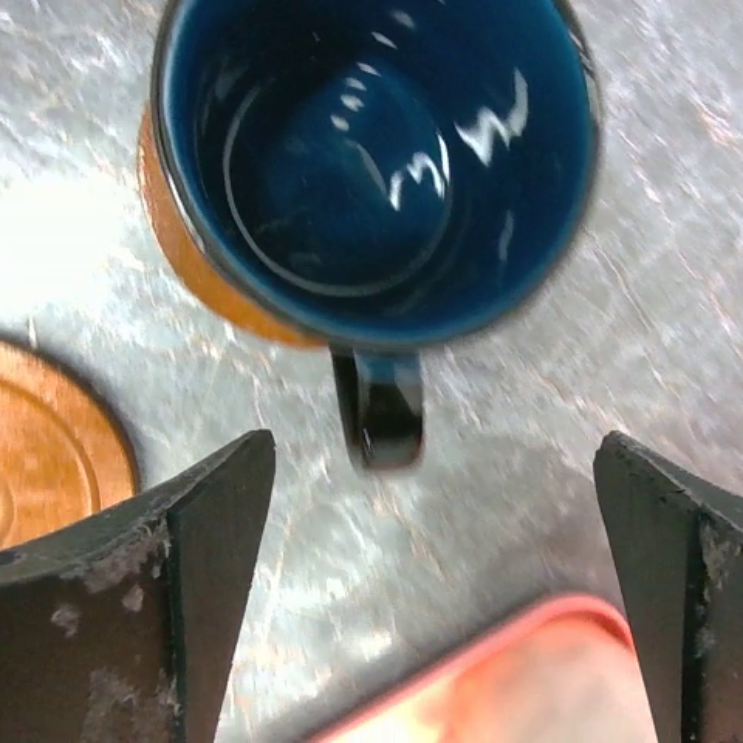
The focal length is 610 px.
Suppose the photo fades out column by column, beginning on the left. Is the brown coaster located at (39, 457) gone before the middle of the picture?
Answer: yes
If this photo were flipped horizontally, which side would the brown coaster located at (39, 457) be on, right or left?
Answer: right
